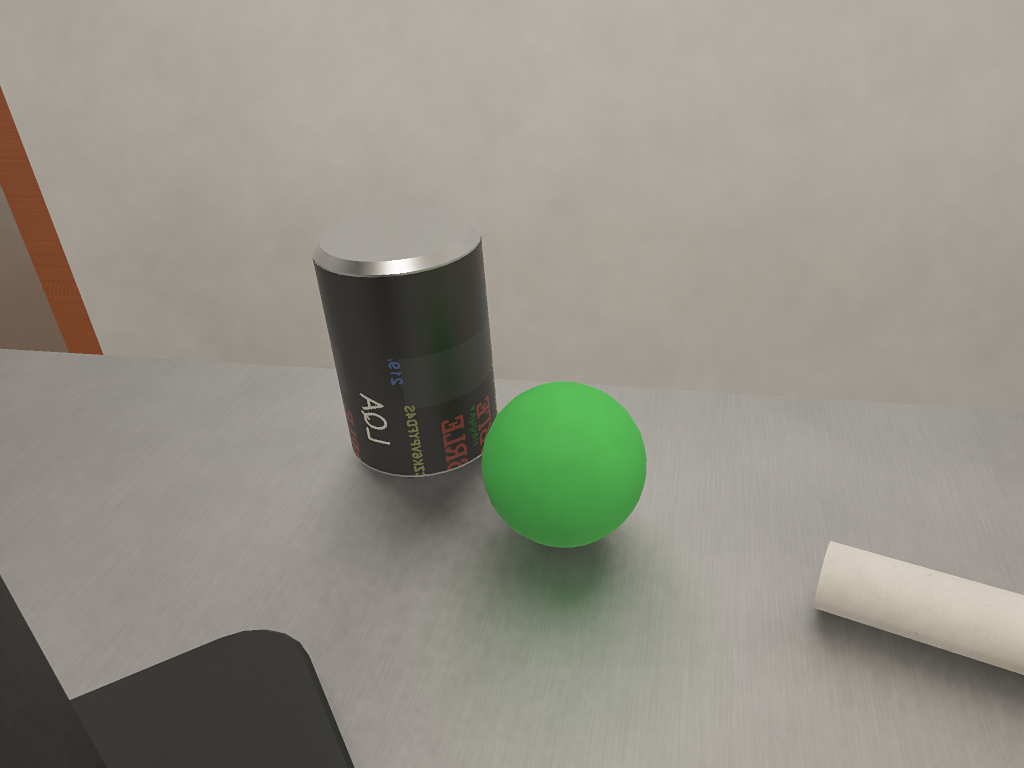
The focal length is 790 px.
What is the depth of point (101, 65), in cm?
57.3
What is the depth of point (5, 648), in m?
0.14
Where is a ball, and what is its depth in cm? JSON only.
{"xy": [564, 464], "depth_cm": 29.0}
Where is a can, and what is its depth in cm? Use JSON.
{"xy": [409, 337], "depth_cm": 33.2}
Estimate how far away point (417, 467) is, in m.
0.37
